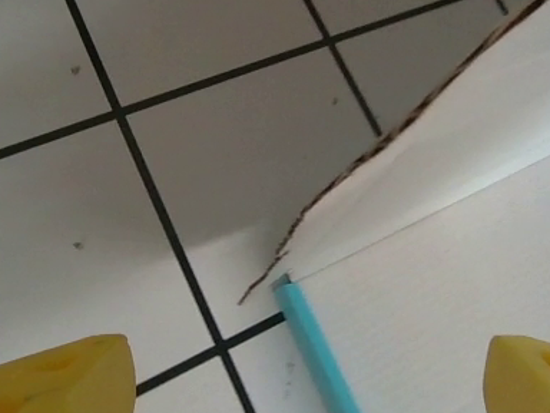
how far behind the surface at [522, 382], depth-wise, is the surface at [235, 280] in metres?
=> 0.141 metres
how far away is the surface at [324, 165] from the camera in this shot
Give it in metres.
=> 0.241 metres
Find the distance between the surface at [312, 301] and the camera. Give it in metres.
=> 0.226 metres
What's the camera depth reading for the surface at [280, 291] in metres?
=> 0.222 metres
